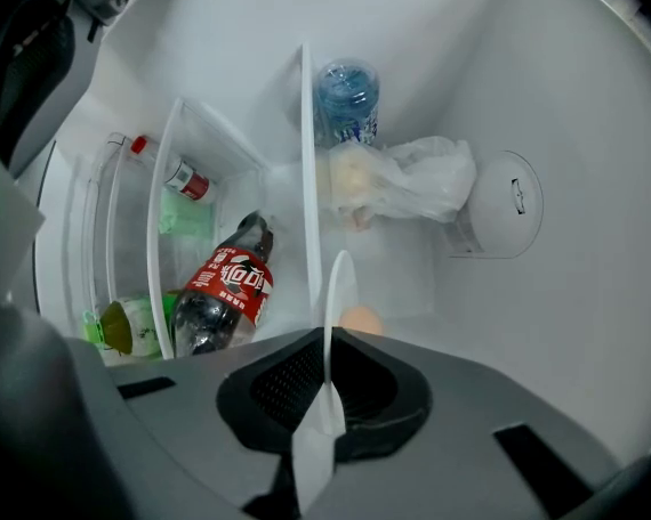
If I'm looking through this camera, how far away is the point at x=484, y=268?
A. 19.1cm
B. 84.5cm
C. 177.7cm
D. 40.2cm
A.
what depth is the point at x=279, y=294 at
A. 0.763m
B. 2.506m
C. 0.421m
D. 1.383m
C.
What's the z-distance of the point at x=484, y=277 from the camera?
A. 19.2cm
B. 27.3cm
A.
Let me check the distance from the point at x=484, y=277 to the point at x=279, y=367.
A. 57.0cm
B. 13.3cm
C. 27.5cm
C.
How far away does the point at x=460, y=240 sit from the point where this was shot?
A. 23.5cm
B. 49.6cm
A.
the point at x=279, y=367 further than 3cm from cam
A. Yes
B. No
A.
